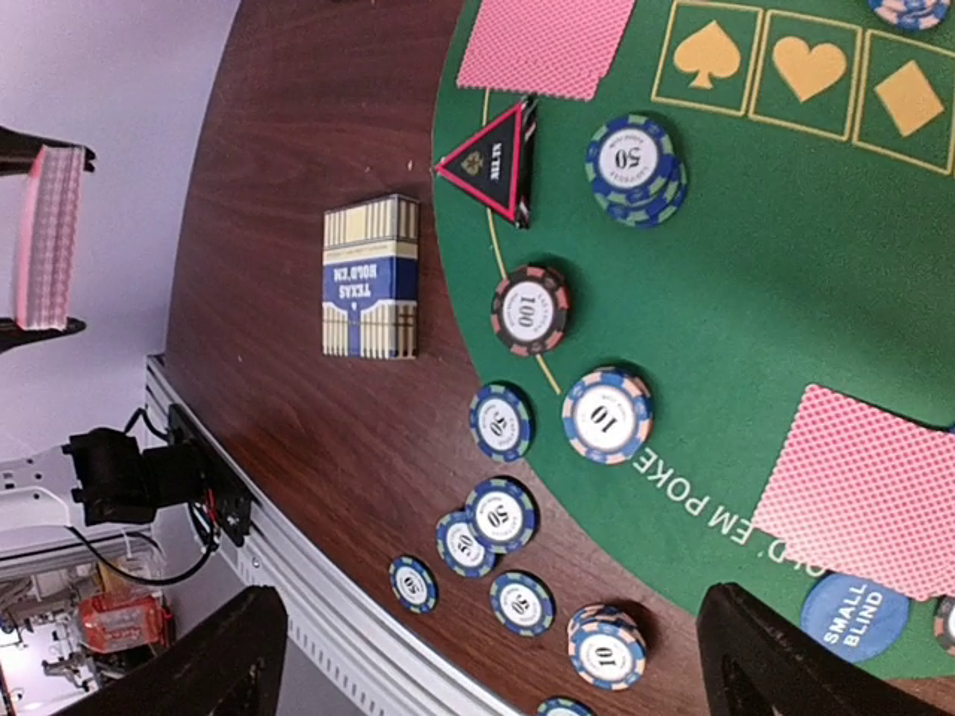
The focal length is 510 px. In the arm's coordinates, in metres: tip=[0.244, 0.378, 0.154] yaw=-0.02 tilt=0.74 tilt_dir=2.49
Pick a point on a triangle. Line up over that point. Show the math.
Triangle: pixel (488, 167)
Going straight down, the gripper lands at: (681, 478)
Offset right in the image ~ -0.087 m
Offset up in the image ~ 0.146 m
Image right, in the arm's axes = (cos(yaw), sin(yaw)) = (cos(-0.02), sin(-0.02)) = (1.000, -0.020)
Image up, in the arm's axes = (-sin(yaw), cos(yaw)) = (0.020, 1.000)
Move = offset right * image right + offset up * image up = -0.087 * (1.000, -0.020) + 0.146 * (0.020, 1.000) = (-0.084, 0.148) m
Target = tip + move = (0.244, 0.378) + (-0.084, 0.148) = (0.160, 0.526) m
Distance to move = sqrt((-0.084)**2 + 0.148**2) = 0.170 m
Lined up before the move (within 0.02 m)? 0.170 >= 0.02, so no
